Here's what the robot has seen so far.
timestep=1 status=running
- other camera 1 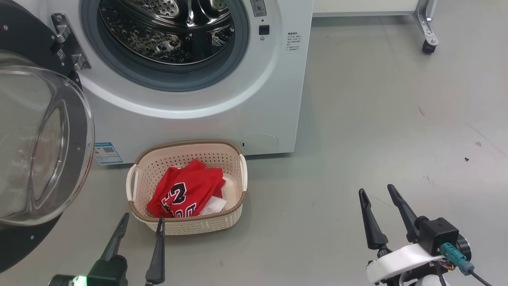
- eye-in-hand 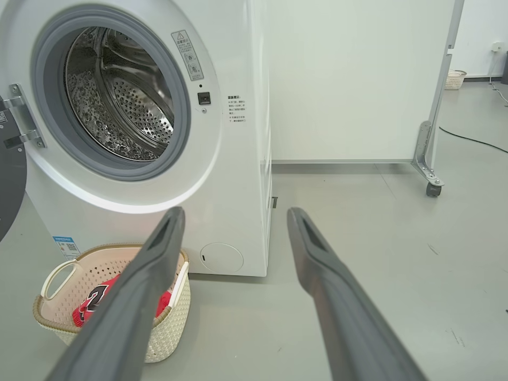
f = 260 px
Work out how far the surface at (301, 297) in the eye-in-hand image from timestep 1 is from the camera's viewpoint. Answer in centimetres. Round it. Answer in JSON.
{"value_cm": 62}

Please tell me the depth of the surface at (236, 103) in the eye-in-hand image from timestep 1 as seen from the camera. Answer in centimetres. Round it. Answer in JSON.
{"value_cm": 46}

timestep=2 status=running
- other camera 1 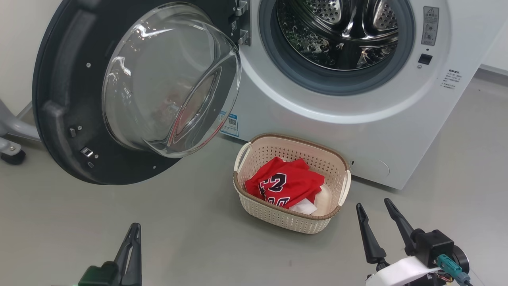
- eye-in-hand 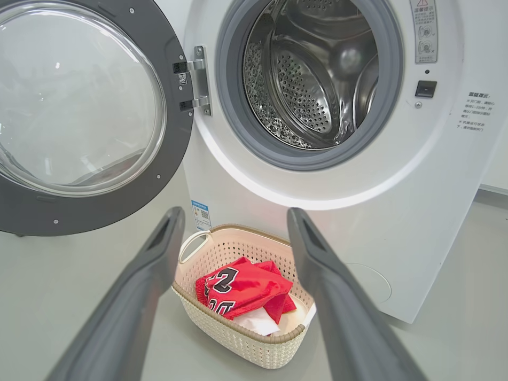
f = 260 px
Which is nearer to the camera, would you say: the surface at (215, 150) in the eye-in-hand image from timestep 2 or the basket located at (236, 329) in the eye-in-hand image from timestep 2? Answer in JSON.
{"value": "basket located at (236, 329) in the eye-in-hand image from timestep 2"}

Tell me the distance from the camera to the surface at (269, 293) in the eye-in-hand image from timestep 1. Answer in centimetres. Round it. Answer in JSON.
{"value_cm": 64}

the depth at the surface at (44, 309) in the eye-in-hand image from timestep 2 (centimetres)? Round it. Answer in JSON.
{"value_cm": 57}

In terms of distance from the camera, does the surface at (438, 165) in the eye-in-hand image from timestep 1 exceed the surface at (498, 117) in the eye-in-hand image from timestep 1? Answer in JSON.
{"value": false}

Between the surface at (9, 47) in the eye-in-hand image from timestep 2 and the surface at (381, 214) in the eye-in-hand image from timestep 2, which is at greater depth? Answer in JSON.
{"value": "surface at (381, 214) in the eye-in-hand image from timestep 2"}

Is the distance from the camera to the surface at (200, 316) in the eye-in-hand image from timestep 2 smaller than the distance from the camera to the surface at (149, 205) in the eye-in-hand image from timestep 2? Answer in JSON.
{"value": true}

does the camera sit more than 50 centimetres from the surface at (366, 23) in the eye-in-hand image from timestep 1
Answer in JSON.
{"value": true}

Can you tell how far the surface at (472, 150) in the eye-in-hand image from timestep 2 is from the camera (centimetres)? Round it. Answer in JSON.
{"value_cm": 37}

